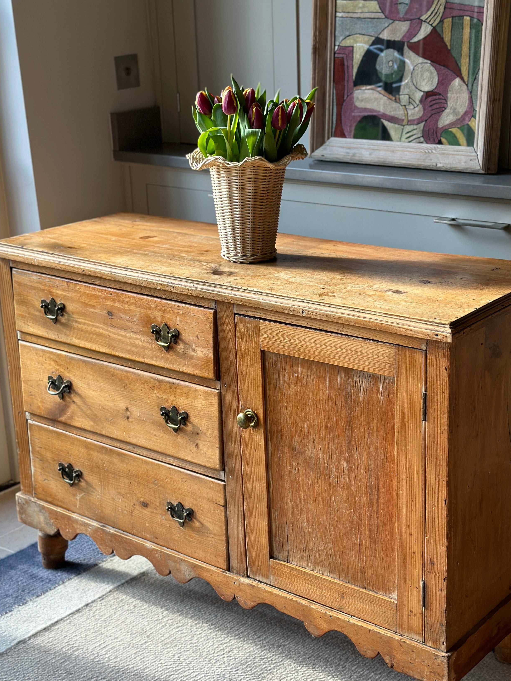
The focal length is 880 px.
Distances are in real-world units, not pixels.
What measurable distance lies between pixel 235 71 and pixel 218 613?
1.51 meters

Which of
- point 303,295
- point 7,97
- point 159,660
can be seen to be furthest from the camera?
point 7,97

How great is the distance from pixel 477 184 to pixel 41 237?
104 centimetres

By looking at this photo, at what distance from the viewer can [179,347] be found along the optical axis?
181cm

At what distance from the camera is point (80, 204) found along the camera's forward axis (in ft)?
8.72

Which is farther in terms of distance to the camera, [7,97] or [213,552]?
[7,97]

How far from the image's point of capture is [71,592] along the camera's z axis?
7.31 ft

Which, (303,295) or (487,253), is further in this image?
(487,253)

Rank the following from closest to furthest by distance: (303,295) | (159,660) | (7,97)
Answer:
(303,295) < (159,660) < (7,97)

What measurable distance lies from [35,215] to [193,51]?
0.69 meters

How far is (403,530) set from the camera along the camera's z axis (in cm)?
161

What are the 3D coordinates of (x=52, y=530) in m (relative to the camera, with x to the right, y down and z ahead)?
(-0.52, 0.49, 2.25)

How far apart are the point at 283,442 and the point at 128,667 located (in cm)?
65

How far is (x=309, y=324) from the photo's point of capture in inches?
63.4

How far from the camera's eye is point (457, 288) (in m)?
1.63

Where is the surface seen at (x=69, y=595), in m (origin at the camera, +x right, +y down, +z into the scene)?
(-0.47, 0.65, 2.22)

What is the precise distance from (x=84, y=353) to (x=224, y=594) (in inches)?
24.5

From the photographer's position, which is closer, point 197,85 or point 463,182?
point 463,182

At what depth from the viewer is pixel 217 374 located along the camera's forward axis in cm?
178

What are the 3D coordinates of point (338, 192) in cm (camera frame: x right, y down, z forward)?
(22, -39, 233)

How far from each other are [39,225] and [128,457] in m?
0.88

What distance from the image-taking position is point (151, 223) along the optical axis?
7.48 feet

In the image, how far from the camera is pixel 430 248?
220 cm
